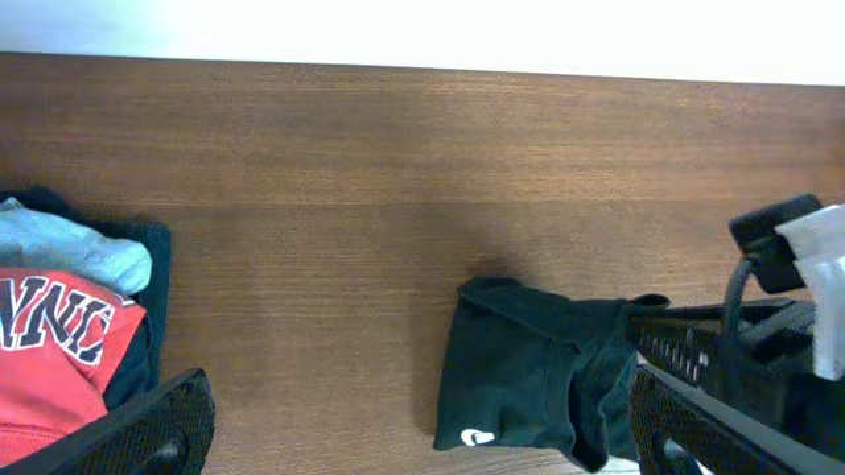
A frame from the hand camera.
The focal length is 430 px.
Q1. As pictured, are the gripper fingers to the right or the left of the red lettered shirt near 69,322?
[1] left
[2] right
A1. 2

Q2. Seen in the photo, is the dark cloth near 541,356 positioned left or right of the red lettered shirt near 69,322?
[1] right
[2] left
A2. 1

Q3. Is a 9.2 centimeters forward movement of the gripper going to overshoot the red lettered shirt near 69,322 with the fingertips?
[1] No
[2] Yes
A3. 1

